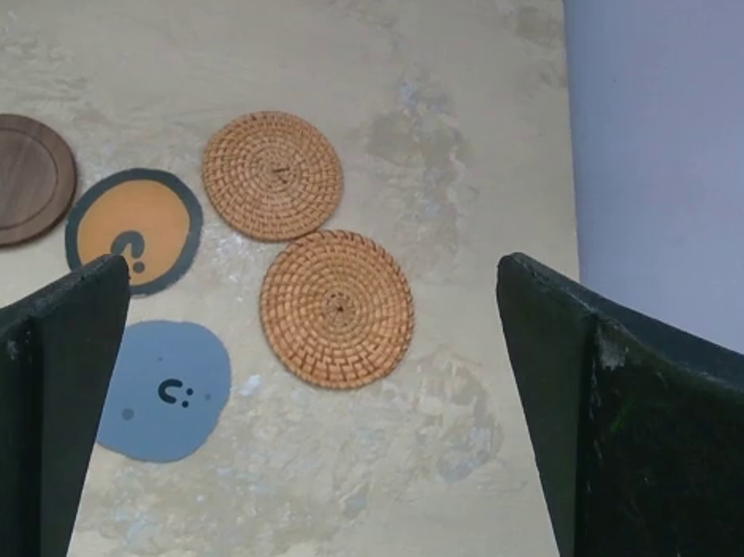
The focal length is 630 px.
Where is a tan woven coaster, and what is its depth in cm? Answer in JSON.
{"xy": [335, 295], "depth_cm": 42.3}
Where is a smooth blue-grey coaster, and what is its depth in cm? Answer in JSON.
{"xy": [167, 399], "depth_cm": 37.4}
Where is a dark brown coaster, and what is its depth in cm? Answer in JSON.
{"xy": [0, 175], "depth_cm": 39.1}
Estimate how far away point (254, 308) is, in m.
0.41
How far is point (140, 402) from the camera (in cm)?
36.9
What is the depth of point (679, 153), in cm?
44.9
